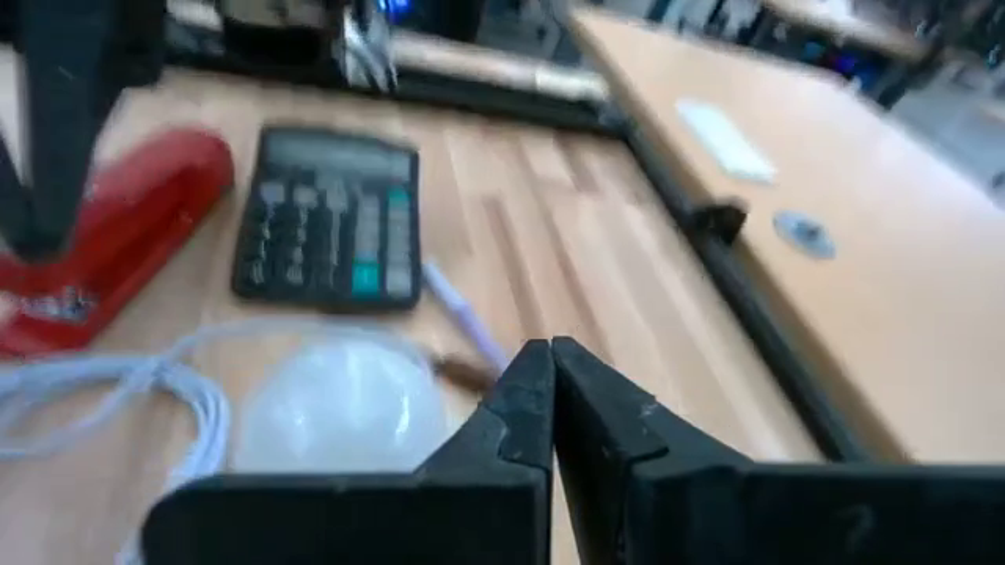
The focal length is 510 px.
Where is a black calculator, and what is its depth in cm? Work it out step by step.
Location: (325, 256)
Edges: (245, 207), (419, 233)
Apparent size = sqrt((419 - 245)^2 + (233 - 207)^2) = 176 px
Real size: about 11.8 cm
Depth = focal length * real size / apparent size = 510 * 11.8 / 176 = 34.2 cm
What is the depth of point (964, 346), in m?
0.530
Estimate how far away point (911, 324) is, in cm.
53.2
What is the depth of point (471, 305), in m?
0.372
